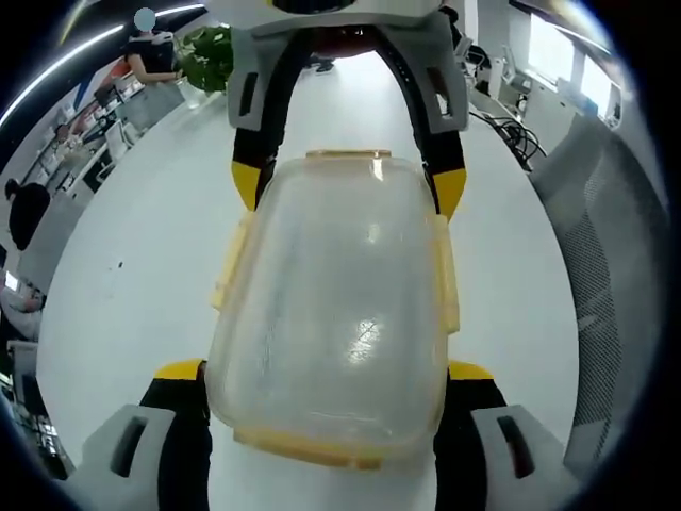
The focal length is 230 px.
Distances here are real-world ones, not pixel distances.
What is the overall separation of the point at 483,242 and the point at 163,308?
0.339 metres

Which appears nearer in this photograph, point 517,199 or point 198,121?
point 517,199

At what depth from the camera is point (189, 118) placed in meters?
0.551

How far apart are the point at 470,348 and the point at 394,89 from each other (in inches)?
19.86

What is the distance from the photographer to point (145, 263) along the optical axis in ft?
0.772

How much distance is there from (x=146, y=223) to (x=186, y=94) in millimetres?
576

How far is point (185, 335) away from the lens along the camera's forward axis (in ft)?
0.575

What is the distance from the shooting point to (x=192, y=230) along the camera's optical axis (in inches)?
9.60

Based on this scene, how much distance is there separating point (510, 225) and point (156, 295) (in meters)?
0.404

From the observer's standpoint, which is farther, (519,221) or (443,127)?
(519,221)

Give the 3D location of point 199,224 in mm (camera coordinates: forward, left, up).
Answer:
(246, 171, 42)

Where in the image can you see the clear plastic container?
(332, 309)

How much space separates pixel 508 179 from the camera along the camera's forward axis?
21.4 cm

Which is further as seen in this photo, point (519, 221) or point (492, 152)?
point (492, 152)

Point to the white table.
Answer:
(138, 266)

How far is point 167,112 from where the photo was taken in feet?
2.635

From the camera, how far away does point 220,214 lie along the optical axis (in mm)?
246

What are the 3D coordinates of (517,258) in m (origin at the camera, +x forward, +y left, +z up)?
(0.164, -0.175, -0.001)

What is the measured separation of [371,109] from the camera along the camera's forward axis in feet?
1.086
